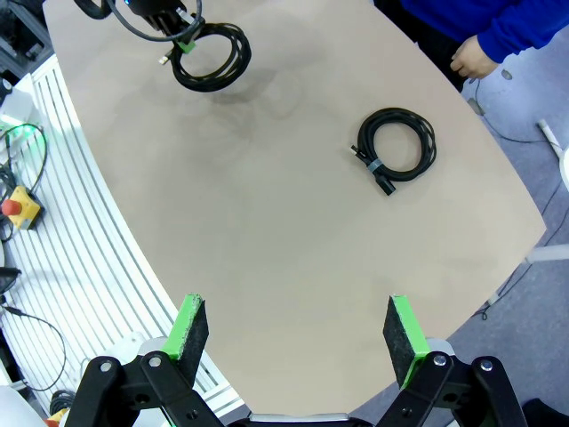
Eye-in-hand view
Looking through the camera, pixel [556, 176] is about 138 cm away.
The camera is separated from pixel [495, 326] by 127 cm.
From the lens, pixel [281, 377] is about 43 cm away.
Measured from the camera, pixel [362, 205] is 47 cm away.
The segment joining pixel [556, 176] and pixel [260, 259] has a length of 188 cm.
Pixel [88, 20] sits 53 cm from the camera.
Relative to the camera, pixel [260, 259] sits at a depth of 46 cm.
